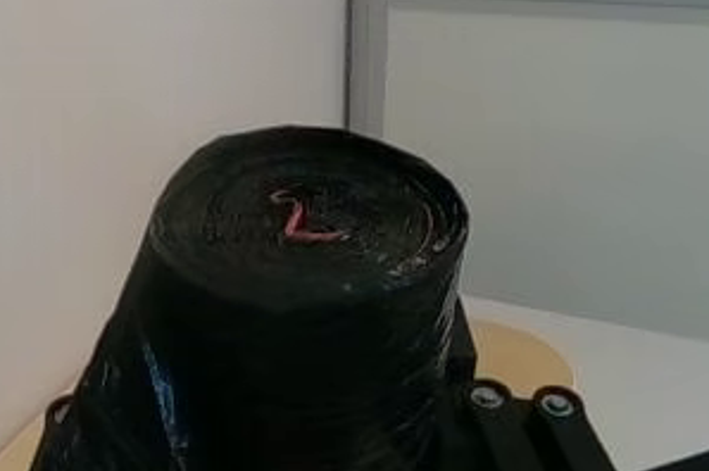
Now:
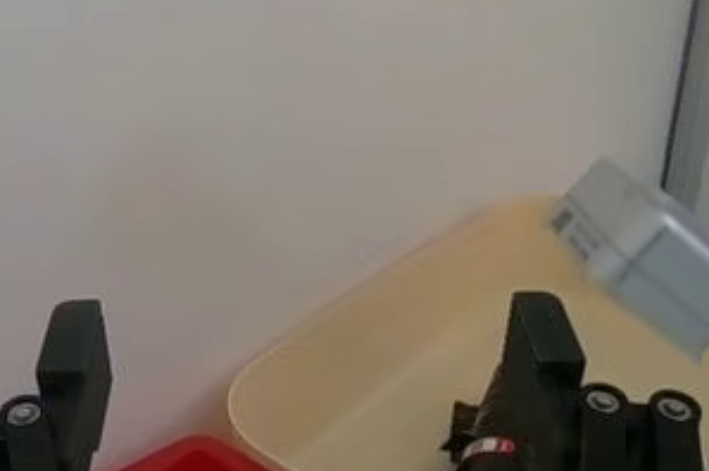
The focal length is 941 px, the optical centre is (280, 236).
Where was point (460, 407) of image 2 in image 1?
out of view
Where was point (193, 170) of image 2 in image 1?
out of view
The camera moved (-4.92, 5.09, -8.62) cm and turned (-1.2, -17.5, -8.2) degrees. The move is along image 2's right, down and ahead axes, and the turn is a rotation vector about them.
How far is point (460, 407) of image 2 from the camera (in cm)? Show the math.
In image 1: out of view, so can't triangulate
Depth by eye ≈ 61.5 cm
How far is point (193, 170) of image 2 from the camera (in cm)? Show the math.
In image 1: out of view, so can't triangulate
Depth by eye ≈ 44.0 cm
